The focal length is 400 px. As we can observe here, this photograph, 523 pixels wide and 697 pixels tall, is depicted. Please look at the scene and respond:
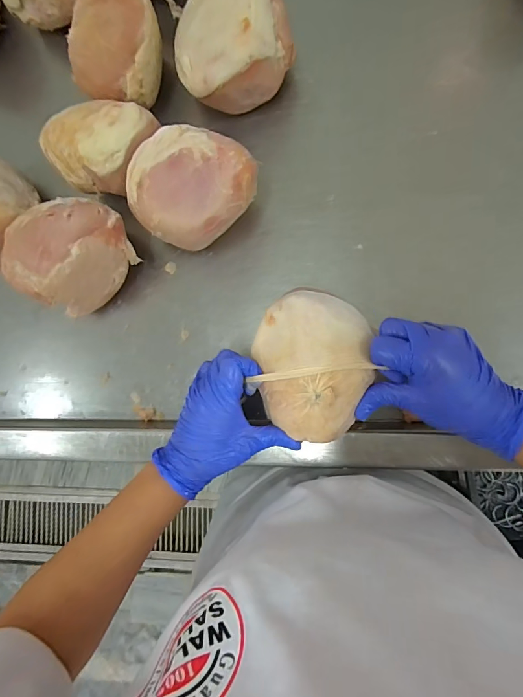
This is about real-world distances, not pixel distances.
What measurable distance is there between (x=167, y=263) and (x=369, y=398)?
0.970ft

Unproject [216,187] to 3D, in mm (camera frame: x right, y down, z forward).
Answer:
(-43, -156, 386)

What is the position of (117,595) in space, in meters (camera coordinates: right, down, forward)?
(-0.127, 0.218, 0.347)

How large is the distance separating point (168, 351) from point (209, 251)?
0.131m

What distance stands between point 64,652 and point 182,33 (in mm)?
609

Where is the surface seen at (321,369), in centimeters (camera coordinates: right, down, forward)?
(5.1, 1.8, 33.4)

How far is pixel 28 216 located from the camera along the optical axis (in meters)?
0.421

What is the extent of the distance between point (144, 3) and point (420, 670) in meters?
0.600

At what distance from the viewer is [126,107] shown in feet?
1.374

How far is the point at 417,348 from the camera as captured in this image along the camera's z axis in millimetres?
299

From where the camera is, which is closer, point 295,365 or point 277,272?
point 295,365

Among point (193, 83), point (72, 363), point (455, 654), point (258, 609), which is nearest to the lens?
point (455, 654)

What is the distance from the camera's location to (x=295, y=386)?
0.347 metres

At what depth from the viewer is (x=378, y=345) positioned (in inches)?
12.45

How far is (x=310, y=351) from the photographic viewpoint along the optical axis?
0.337 meters

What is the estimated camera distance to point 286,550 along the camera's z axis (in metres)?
0.258

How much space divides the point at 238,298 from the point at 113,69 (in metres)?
0.280

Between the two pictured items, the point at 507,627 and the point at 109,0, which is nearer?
the point at 507,627

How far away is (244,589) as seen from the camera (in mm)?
235

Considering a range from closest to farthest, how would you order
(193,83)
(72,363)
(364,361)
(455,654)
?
(455,654) < (364,361) < (193,83) < (72,363)

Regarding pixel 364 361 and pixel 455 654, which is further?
pixel 364 361

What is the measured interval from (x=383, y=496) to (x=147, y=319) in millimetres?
327

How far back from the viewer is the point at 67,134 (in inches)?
16.44
